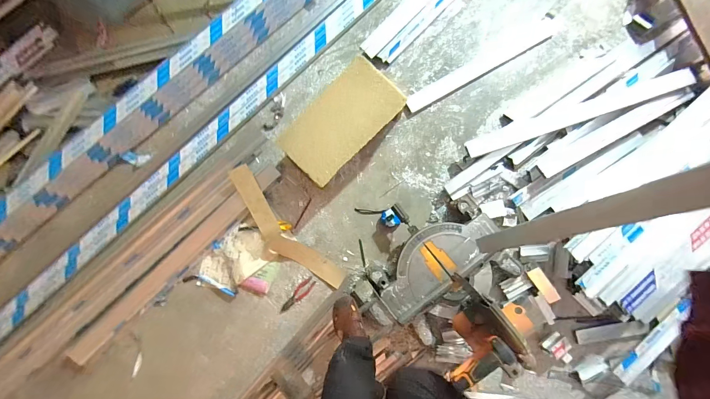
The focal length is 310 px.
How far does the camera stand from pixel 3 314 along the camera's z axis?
1205 millimetres

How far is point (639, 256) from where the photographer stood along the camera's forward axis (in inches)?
39.11

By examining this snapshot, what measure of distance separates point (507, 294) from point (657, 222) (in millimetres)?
508

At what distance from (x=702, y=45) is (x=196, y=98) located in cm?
202.7

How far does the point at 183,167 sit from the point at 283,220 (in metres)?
0.469

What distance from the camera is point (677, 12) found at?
1.217 meters

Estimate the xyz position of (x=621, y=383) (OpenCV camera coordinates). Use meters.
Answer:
(0.963, 0.664, 1.114)

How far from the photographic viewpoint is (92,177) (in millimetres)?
1271

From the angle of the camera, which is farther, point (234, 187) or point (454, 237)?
point (234, 187)

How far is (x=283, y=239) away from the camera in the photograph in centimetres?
123.5

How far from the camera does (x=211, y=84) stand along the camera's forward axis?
1.341 m

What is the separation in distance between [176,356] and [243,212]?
2.051ft

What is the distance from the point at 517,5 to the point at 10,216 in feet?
7.099

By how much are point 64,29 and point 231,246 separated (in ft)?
4.048

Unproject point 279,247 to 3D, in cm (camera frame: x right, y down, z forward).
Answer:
(-30.2, 19.2, 124.0)

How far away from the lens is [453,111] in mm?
1291

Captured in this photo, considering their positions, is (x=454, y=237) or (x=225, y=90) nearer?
(x=454, y=237)

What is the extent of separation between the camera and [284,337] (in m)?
1.211

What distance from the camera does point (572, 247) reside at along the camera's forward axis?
101.3 cm

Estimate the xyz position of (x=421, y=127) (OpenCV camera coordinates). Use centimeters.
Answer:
(27.7, -30.3, 129.3)
